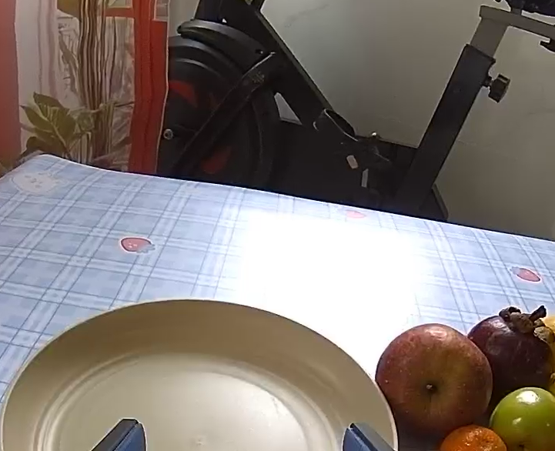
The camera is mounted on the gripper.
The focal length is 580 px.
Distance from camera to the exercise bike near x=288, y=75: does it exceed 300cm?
no

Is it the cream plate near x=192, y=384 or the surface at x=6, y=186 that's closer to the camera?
the cream plate near x=192, y=384

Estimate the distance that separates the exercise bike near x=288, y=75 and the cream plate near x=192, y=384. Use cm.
around 99.1cm

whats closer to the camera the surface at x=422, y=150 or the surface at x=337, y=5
the surface at x=422, y=150

